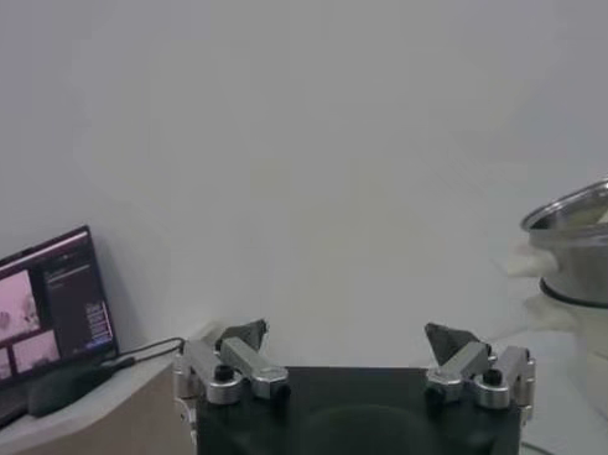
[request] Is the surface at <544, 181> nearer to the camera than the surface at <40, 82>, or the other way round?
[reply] The surface at <544, 181>.
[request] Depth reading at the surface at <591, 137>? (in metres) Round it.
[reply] 0.64 m.
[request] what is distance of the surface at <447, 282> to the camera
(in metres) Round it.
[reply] 0.70 m.
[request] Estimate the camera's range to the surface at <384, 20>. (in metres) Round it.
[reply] 0.70 m.
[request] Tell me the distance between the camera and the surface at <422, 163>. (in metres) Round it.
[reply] 0.70 m.
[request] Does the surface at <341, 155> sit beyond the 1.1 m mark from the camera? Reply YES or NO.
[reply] NO.
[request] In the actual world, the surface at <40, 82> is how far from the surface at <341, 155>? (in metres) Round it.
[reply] 0.63 m.
